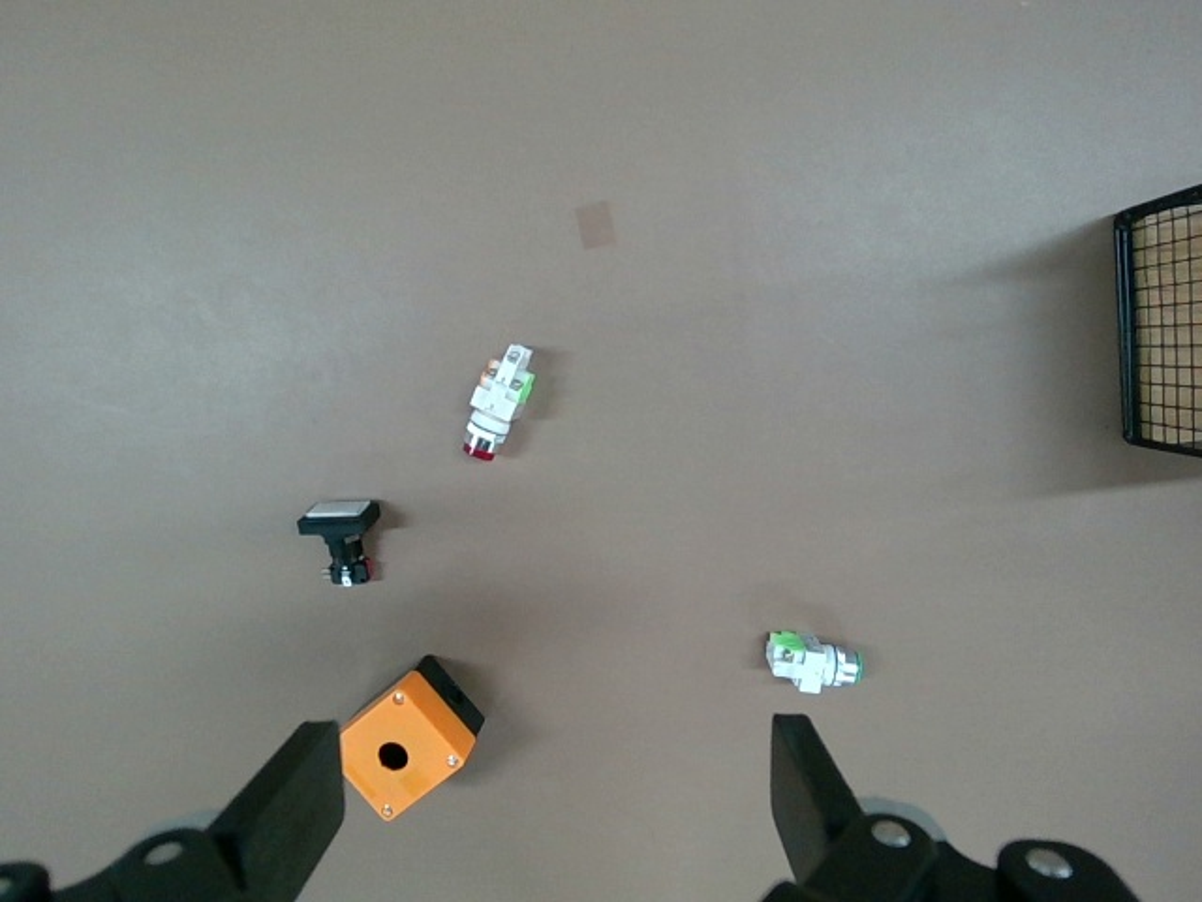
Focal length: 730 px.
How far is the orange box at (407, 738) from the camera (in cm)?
50.8
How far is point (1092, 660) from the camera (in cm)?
52.3
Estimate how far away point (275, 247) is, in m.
0.52
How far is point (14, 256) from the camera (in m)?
0.54
